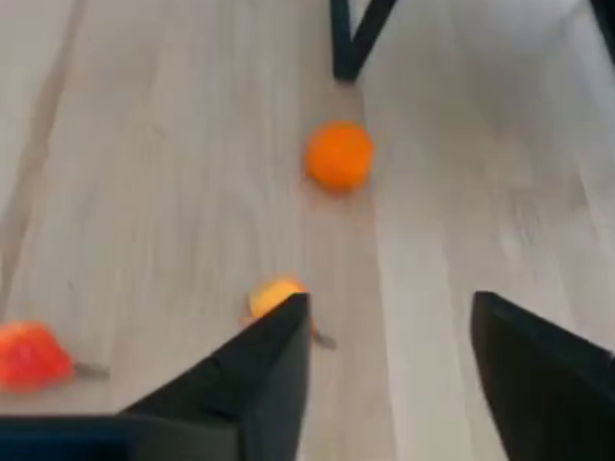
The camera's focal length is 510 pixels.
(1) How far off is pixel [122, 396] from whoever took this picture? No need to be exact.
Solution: ~23cm
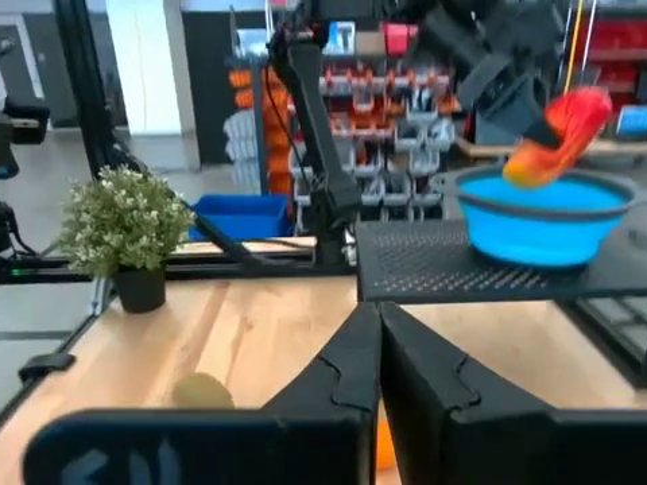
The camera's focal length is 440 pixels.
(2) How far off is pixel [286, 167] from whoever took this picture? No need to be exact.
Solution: ~286cm
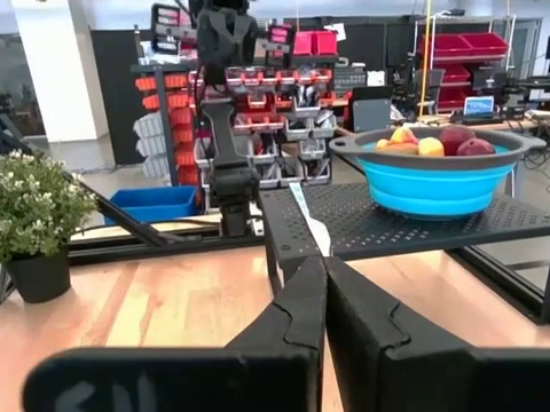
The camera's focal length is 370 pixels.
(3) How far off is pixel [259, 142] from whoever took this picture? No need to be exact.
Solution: ~230cm
